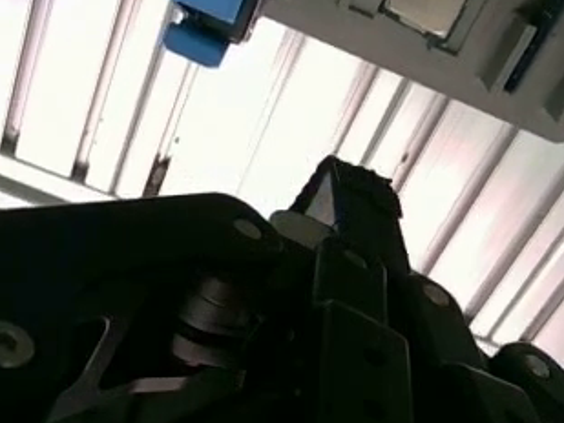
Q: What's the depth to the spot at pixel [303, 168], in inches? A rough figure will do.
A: approx. 16 inches
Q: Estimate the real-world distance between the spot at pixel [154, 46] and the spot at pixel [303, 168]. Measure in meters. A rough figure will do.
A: approx. 0.10 meters
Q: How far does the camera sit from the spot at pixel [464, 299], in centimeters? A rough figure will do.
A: approx. 43 centimeters
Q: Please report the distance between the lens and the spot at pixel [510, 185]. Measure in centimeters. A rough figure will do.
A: approx. 39 centimeters
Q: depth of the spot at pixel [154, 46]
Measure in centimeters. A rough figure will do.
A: approx. 37 centimeters
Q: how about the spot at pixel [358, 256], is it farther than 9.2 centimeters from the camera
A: yes
